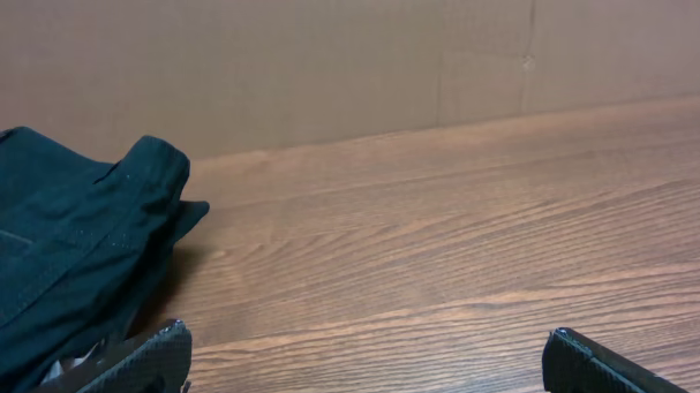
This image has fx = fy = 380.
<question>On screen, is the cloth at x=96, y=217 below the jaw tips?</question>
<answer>No.</answer>
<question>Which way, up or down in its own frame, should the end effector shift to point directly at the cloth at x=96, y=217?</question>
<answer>To aim directly at the cloth at x=96, y=217, the end effector must shift, in its own frame, down.</answer>
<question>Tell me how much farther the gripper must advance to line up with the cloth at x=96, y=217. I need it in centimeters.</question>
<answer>The cloth at x=96, y=217 lies ahead of the gripper tips, along the gripper axis, by 15.9 cm.</answer>
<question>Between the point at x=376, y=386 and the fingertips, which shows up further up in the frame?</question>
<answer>In the frame, the fingertips appear further up.</answer>
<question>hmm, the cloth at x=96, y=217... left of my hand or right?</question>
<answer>To reach the cloth at x=96, y=217, the hand has to go left.</answer>
